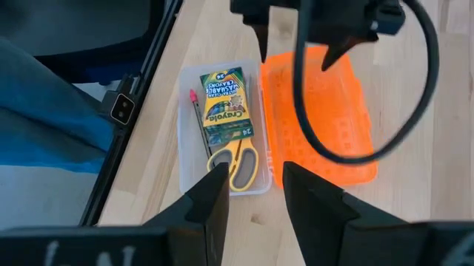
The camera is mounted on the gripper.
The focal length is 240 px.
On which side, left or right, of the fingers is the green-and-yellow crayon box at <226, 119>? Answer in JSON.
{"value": "left"}
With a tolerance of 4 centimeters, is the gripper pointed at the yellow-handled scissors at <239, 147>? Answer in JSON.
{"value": false}
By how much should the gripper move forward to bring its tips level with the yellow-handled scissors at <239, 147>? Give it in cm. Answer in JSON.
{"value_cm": 24.9}
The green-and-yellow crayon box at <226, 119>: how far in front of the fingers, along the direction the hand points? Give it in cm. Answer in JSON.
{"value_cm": 25.3}
